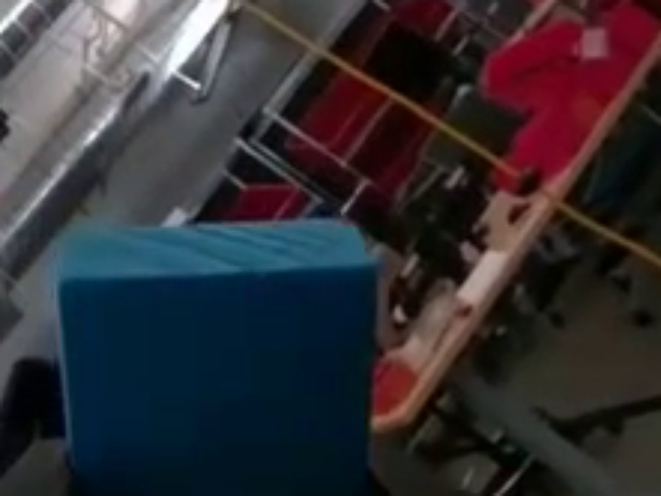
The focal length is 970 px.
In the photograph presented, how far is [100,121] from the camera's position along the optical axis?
13.101 feet

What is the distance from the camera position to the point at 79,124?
12.983 feet

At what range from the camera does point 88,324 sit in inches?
3.31

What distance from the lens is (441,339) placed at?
2.18 meters

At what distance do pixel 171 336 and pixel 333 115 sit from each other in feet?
12.36

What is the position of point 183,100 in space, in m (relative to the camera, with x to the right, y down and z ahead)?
(-0.653, -0.650, 4.243)

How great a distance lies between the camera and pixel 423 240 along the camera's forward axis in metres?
2.43

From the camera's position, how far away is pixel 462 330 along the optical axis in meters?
2.15

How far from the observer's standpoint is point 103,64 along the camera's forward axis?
4.00m

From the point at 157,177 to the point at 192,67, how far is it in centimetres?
52.7

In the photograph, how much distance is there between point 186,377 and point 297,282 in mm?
13

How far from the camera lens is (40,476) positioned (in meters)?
0.09

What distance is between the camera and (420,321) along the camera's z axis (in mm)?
2270

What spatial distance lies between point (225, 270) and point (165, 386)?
1.2 cm

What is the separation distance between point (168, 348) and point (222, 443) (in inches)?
0.44

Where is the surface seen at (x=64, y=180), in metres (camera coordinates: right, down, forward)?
(-1.107, -0.286, 3.909)

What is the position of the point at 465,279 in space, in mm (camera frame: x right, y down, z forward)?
(292, 76, 2349)
